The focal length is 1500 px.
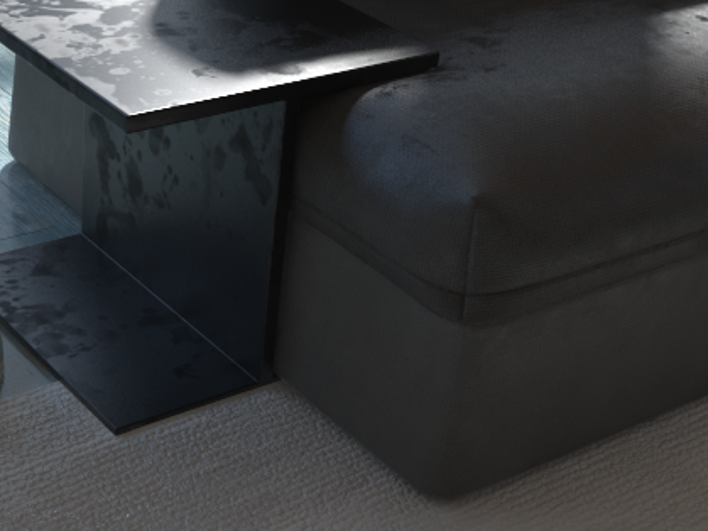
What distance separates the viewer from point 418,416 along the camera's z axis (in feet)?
5.18

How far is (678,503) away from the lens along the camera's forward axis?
5.45 ft

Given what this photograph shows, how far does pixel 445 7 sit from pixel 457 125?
368mm

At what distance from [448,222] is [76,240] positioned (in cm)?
70

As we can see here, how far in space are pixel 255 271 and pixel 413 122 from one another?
0.89 feet

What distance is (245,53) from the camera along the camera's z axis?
164 centimetres

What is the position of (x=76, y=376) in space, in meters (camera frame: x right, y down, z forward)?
(-0.32, 0.13, 1.73)

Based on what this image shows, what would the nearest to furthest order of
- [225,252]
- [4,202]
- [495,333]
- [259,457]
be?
1. [495,333]
2. [259,457]
3. [225,252]
4. [4,202]

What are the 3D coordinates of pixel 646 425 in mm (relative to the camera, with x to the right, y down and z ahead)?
(342, 188, 1790)

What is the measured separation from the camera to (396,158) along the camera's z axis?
1550mm

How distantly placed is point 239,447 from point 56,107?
0.65 metres

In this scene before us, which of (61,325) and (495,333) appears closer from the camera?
(495,333)

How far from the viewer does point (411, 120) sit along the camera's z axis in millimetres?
1576

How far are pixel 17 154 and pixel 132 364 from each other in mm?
554

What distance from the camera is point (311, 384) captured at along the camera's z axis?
171 cm

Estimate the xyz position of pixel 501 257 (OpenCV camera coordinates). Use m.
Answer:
(0.14, -0.01, 1.50)

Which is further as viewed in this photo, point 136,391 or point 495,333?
point 136,391

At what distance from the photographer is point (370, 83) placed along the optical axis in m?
1.67

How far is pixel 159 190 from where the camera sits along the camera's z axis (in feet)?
6.04

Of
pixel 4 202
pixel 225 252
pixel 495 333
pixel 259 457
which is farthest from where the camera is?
pixel 4 202

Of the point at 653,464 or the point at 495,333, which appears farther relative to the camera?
the point at 653,464

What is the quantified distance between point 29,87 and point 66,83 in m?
0.60

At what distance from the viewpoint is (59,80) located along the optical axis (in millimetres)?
1558
